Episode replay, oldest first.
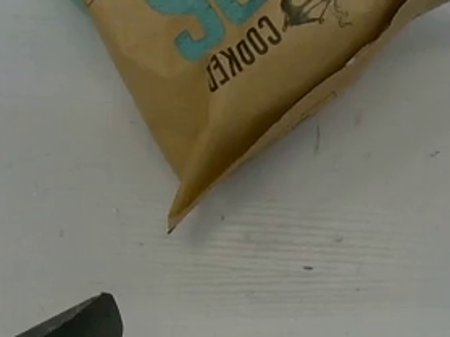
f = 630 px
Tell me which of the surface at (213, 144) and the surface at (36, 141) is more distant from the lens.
The surface at (36, 141)
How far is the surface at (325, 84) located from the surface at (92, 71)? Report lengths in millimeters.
134 mm
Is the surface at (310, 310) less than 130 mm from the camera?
Nope
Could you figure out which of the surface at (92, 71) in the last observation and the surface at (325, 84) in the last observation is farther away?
The surface at (92, 71) in the last observation
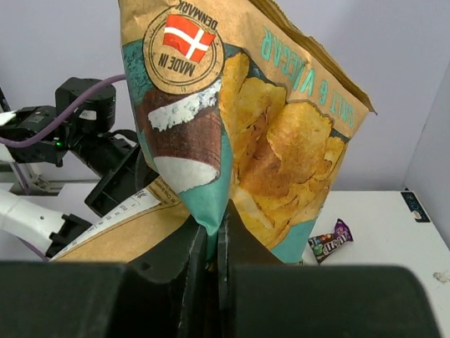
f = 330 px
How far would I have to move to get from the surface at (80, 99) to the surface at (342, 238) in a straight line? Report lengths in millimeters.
590 mm
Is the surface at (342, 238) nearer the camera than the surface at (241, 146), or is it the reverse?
The surface at (241, 146)
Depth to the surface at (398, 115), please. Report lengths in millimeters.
787 mm
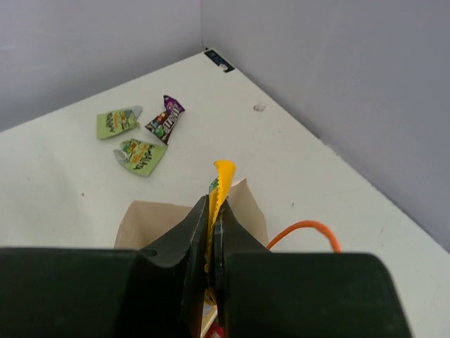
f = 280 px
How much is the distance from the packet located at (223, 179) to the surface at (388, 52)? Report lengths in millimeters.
447 mm
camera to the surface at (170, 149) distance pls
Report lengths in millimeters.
600 mm
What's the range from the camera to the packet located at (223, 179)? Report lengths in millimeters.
132 mm
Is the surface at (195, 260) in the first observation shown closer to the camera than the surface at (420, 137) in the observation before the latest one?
Yep
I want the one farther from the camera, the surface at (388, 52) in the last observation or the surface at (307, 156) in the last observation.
The surface at (307, 156) in the last observation
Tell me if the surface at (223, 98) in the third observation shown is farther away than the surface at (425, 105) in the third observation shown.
Yep
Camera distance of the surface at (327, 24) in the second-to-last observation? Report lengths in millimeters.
669 mm
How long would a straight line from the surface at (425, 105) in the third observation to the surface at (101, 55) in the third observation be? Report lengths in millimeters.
690 mm
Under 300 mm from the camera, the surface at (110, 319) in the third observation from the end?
Yep
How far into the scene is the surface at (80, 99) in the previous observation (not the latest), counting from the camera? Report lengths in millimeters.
392 mm
